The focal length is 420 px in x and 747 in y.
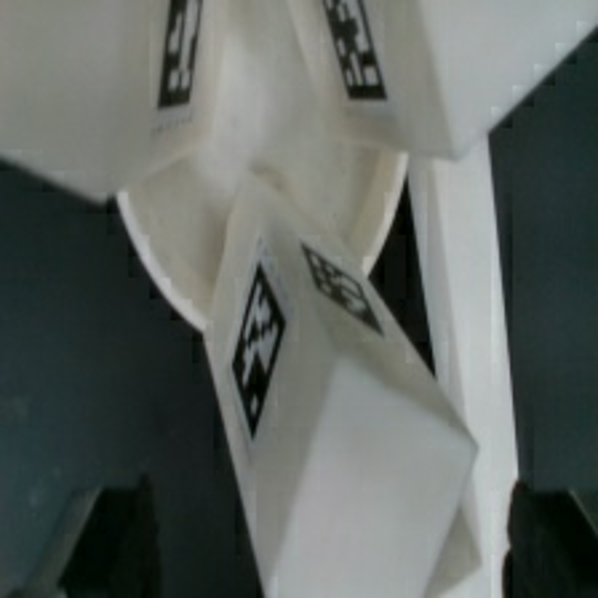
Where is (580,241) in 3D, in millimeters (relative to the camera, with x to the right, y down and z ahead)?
(133, -14, 203)

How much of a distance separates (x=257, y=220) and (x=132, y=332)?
0.083 meters

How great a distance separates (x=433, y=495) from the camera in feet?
0.299

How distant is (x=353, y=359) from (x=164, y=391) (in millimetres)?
124

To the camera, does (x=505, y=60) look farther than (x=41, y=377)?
No

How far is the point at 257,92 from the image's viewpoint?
6.11 inches

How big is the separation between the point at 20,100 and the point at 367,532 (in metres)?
0.079

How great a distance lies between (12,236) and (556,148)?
0.749 ft

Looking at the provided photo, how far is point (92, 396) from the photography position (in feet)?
0.589

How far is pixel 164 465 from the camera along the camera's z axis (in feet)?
0.630

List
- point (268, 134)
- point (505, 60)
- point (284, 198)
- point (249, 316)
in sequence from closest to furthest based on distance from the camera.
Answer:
point (505, 60) < point (249, 316) < point (284, 198) < point (268, 134)

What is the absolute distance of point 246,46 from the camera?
0.151m

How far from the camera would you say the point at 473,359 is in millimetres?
170

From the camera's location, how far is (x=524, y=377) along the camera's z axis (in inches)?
8.42

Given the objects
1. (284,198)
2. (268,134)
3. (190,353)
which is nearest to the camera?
(284,198)

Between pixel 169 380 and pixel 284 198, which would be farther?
pixel 169 380

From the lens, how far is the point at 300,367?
92 mm

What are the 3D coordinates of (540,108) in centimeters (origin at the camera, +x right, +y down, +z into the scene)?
(10.4, -4.6, 18.5)

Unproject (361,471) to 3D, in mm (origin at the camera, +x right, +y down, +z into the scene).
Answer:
(12, 21, 87)

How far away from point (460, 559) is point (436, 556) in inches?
4.72

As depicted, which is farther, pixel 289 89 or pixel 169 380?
pixel 169 380

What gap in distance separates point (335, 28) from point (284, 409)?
0.058 metres

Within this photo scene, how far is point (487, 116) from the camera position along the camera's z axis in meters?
0.083
